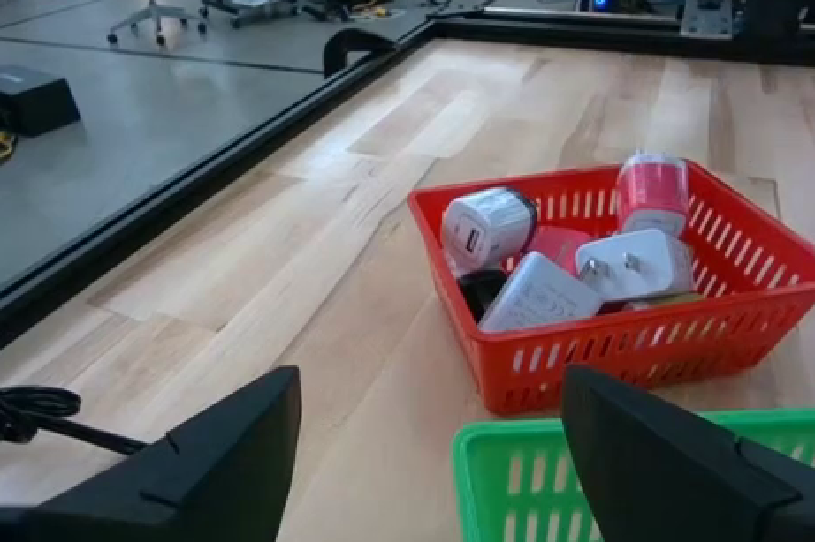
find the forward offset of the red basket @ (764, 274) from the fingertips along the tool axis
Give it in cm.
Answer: That'd be 14.3 centimeters.
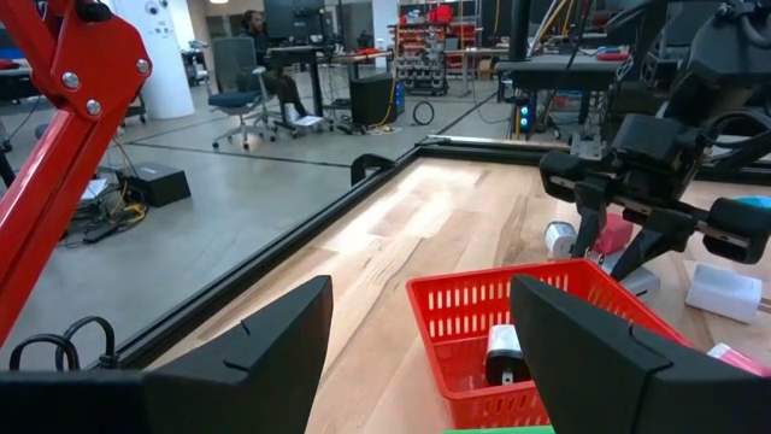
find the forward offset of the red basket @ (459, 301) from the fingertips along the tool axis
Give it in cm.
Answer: That'd be 17.1 centimeters.
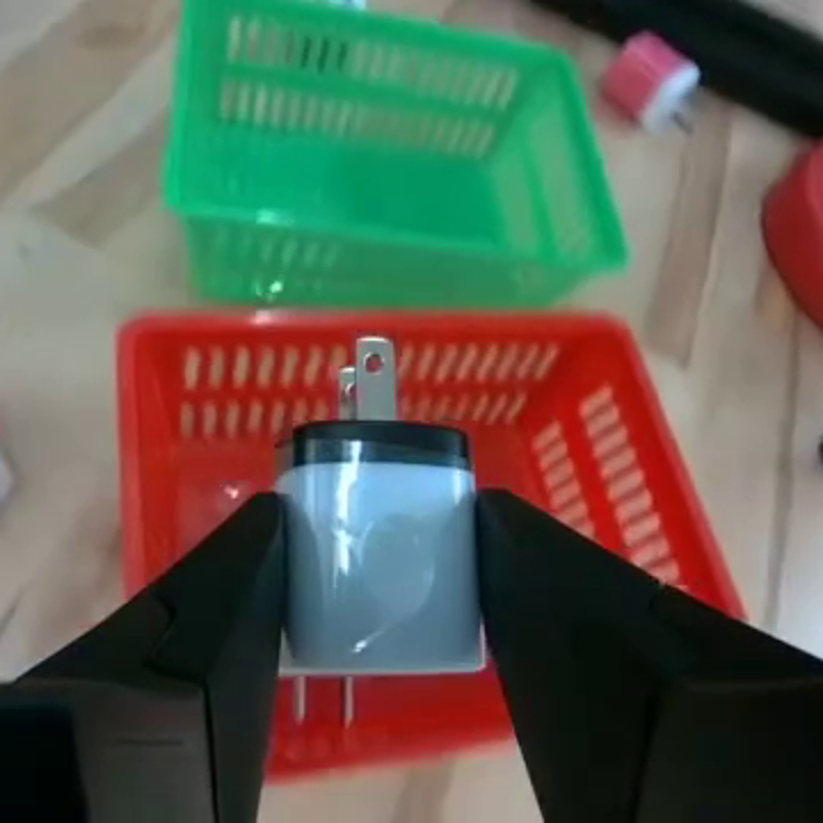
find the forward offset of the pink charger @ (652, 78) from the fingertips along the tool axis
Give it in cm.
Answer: That'd be 29.8 centimeters.
